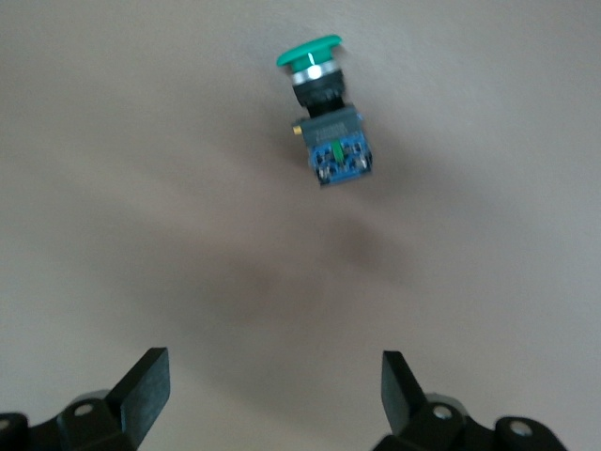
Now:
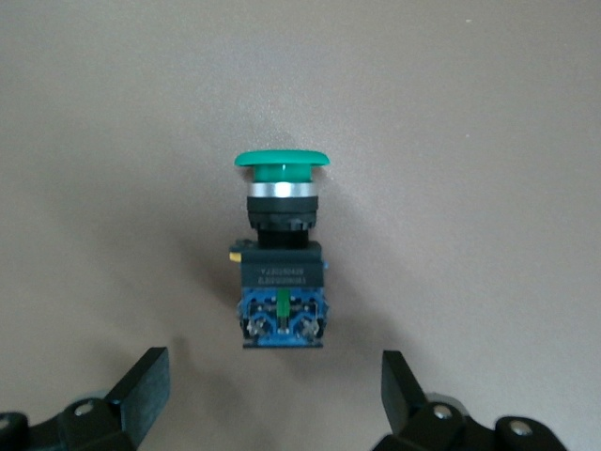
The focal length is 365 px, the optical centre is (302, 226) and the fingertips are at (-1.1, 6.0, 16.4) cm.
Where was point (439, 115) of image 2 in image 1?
out of view
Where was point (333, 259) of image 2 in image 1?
[367, 112]
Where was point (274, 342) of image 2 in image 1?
[338, 177]
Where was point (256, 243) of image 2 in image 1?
[309, 117]
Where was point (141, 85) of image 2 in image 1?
[192, 27]
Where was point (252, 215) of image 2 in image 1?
[299, 98]
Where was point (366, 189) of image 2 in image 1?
[378, 49]
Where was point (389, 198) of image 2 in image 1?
[398, 50]
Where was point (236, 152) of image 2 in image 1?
[276, 57]
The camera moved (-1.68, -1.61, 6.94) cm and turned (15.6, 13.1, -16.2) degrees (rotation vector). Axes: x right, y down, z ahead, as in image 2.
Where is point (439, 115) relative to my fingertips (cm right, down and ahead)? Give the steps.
In image 1: out of view, so can't triangulate
Estimated depth ≈ 16.6 cm
Right of the camera = (x - centre x) × depth / focal length = (439 - 302) × 16.6 / 365 = 6.2 cm
Down from the camera = (y - centre y) × depth / focal length = (115 - 226) × 16.6 / 365 = -5.0 cm
Offset = (right, down, depth) - fingertips = (6.2, -5.0, 16.6) - (-1.1, 6.0, 16.4) = (7.3, -11.0, 0.2) cm
Between the fingers? no
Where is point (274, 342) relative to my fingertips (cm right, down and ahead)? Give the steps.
In image 1: (338, 177)
Lens distortion: small
Without the rotation = (338, 177) rotated by (-15.6, -13.1, 16.2) degrees = (253, 276)
Parallax in y = 276 - 342 = -66 px
Pixels from centre = 276 - 226 = 50 px
Depth = (focal length × move down - pixels from centre × move ahead) / parallax = (365 × (-1.61) - 50 × 6.94) / (-66) = (-587.65 - 347) / (-66) = -934.65 / (-66) = 14.2 cm
Right of the camera = (x - centre x) × depth / focal length = (274 - 302) × 14.2 / 365 = -1.1 cm
Down from the camera = (y - centre y) × depth / focal length = (342 - 226) × 14.2 / 365 = 4.5 cm
Offset = (right, down, depth) - fingertips = (-1.1, 4.5, 14.2) - (-1.1, 6.0, 16.4) = (0.0, -1.5, -2.2) cm
Between the fingers? maybe
